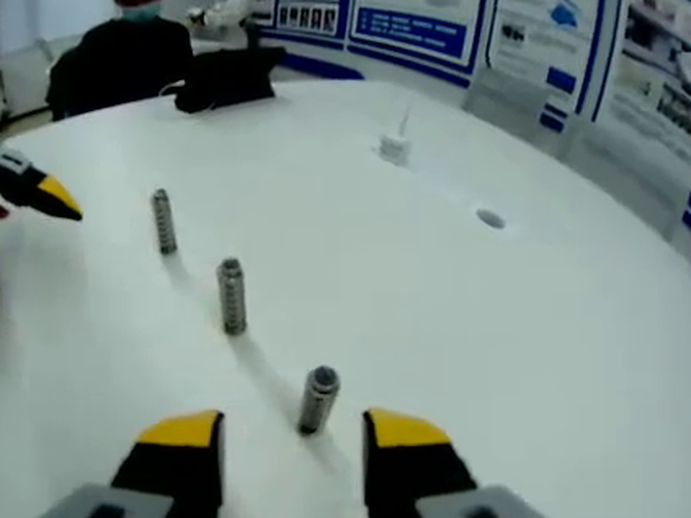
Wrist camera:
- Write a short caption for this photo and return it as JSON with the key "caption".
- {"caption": "A gripper with yellow-tipped fingers reaches toward metal cylinders standing on a white table"}
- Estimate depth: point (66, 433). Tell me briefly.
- Point (66, 433) has a depth from the camera of 13 cm.
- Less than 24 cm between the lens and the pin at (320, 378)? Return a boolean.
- True
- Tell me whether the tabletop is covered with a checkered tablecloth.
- No, it's bare
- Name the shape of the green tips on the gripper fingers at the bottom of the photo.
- The tips are yellow, not green, and roughly wedge-shaped
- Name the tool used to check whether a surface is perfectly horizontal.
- A spirit level
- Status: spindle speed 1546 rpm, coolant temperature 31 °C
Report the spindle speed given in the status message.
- 1546 rpm
